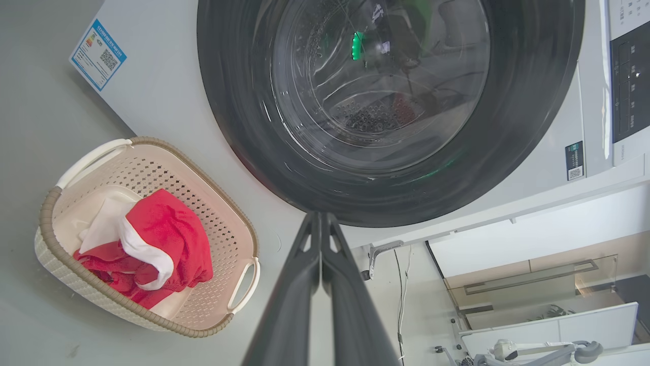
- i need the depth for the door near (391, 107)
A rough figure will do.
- 390 mm
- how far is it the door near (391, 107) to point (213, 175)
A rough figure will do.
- 344 mm
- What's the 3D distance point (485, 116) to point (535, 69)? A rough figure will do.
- 73 mm
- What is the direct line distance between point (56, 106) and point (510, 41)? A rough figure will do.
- 662 mm
